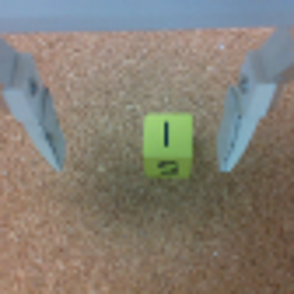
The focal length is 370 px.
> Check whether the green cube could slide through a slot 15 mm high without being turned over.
no
